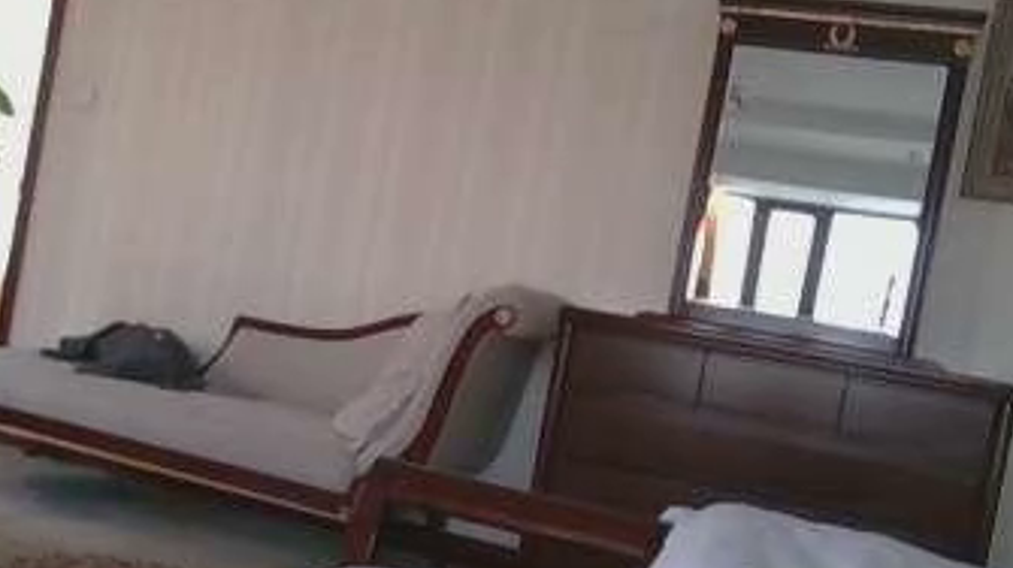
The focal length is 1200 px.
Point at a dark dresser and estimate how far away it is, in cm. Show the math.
Location: (675, 409)
Edges: (551, 396), (1003, 479)
Apparent span = √((1003 − 551)² + (479 − 396)²) = 460 px
Physical span ≈ 114.9 cm
Depth = focal length × physical span ÷ apparent span = 1200 × 114.9 ÷ 460 = 299.7 cm
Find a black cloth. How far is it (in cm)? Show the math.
Location: (131, 348)
Edges: (60, 339), (197, 364)
Apparent span = √((197 − 60)² + (364 − 339)²) = 139 px
Physical span ≈ 48.3 cm
Depth = focal length × physical span ÷ apparent span = 1200 × 48.3 ÷ 139 = 417.0 cm
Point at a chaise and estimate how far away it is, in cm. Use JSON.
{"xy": [291, 424], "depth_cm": 337.7}
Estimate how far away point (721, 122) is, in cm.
359.0
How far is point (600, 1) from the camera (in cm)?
375.9
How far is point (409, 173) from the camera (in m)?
3.944
